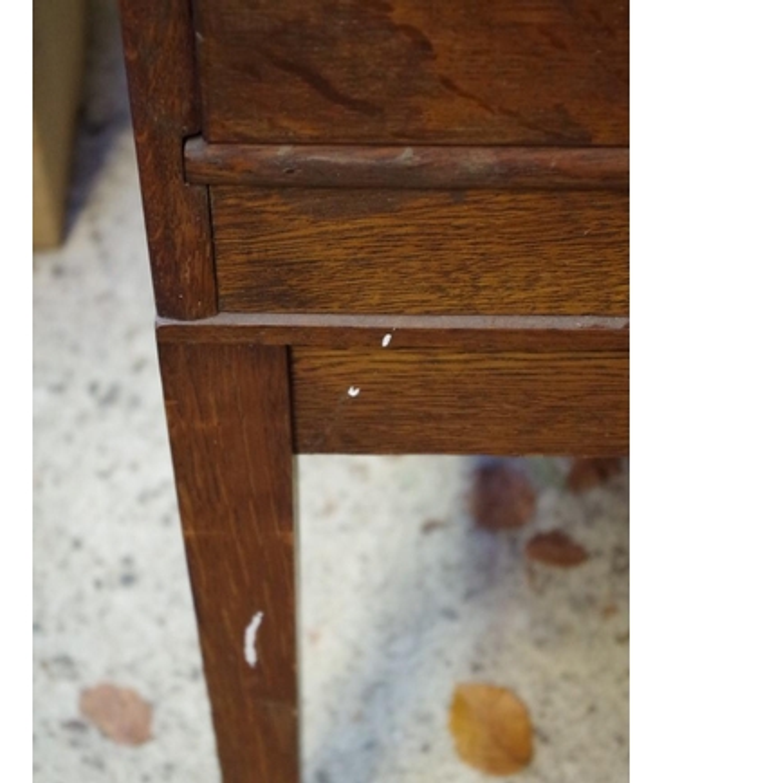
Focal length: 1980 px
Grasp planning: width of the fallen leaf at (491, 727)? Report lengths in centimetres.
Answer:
4.0 cm.
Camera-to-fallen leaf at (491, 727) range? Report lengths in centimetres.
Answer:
98.6 cm.
